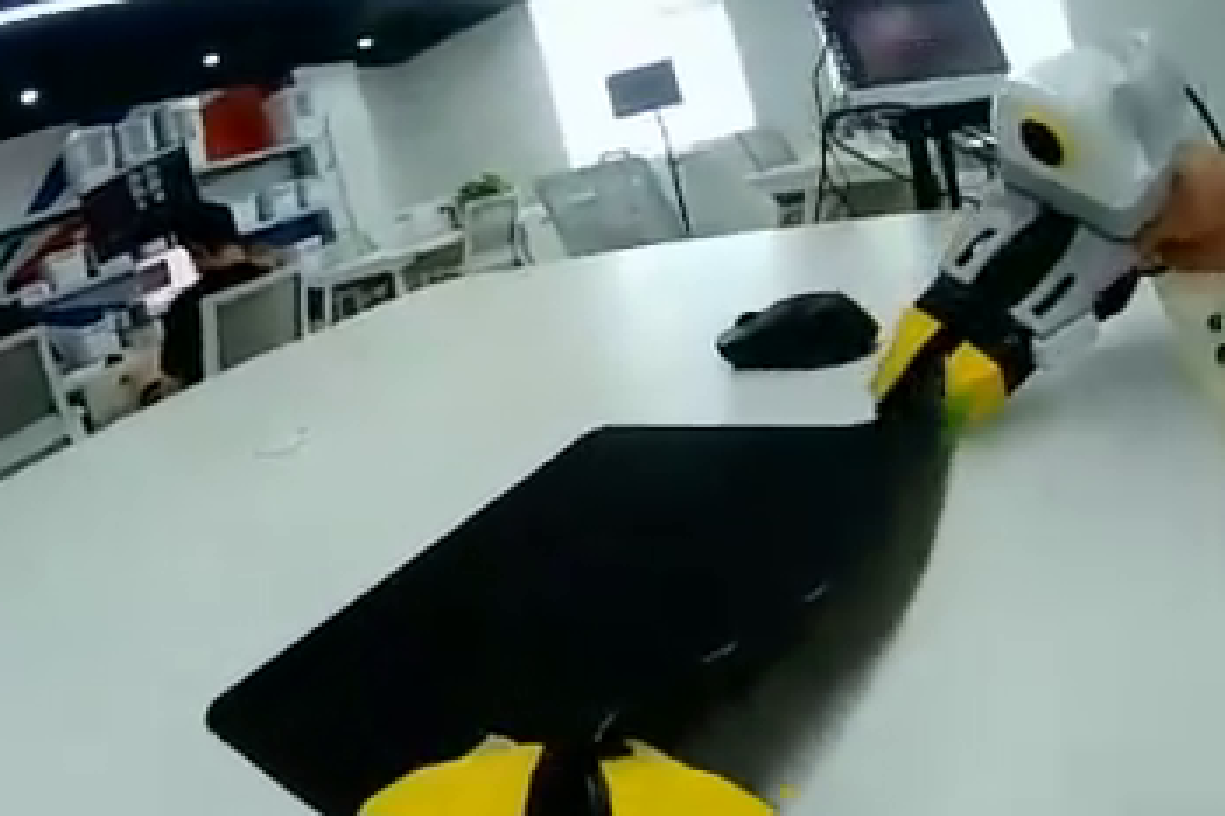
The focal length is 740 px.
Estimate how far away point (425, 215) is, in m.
4.416
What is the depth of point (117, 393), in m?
2.290
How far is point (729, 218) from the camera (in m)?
5.314
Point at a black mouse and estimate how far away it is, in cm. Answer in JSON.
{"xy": [817, 330], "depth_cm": 40.4}
